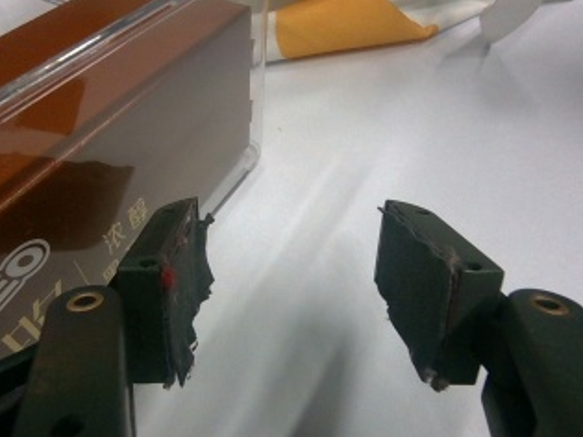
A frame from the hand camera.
**Question:** Work out how far pixel <217, 171> is from the camera's viewpoint.
1) 6.2 centimeters
2) 2.9 centimeters
3) 1.3 centimeters
4) 13.3 centimeters
**Answer:** 4)

**Question:** closer one? pixel <237, 141> / pixel <504, 328>
1) pixel <237, 141>
2) pixel <504, 328>
**Answer:** 2)

**Question:** what depth is pixel <561, 113> at
1) 19.8 centimeters
2) 43.5 centimeters
**Answer:** 1)

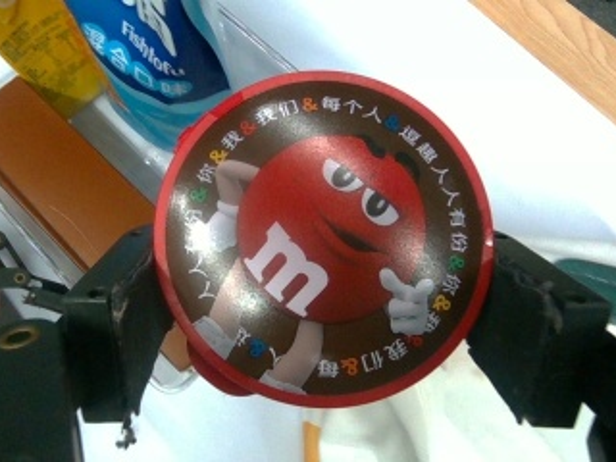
**Question:** Work out how far pixel <102, 118> is from the camera's viewpoint.
1) 17.8 centimeters
2) 28.1 centimeters
**Answer:** 2)

**Question:** closer one? pixel <501, 191> / pixel <228, 208>
1) pixel <501, 191>
2) pixel <228, 208>
**Answer:** 2)

**Question:** what depth is pixel <590, 393> at
1) 7.3 centimeters
2) 4.1 centimeters
3) 2.3 centimeters
**Answer:** 1)

